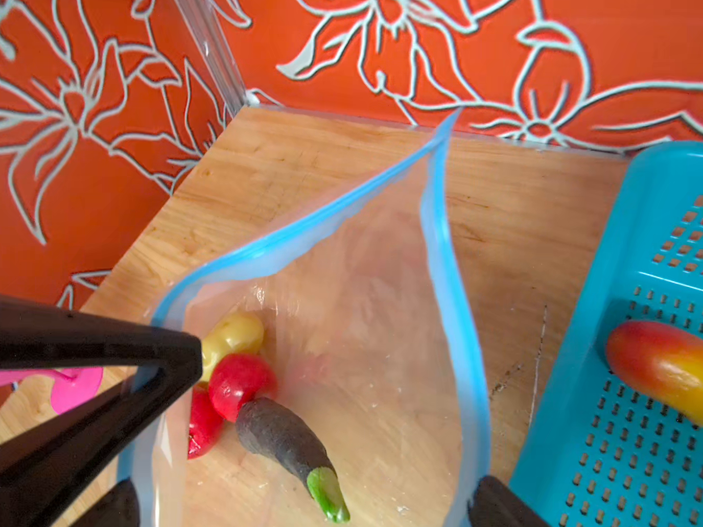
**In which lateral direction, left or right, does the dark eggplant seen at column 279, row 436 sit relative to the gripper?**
left

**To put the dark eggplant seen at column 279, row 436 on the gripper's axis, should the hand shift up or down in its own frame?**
down

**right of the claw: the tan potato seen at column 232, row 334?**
no

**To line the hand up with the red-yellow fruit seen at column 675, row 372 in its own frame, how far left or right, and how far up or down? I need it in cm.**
25.8cm to the right; 6.7cm down

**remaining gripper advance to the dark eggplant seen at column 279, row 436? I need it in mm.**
96mm

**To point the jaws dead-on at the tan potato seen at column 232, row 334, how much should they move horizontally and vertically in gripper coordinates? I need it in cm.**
7.1cm to the left; 10.4cm down

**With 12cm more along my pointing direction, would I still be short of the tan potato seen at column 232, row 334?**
yes

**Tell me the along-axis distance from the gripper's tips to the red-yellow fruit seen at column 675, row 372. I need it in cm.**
13.0cm

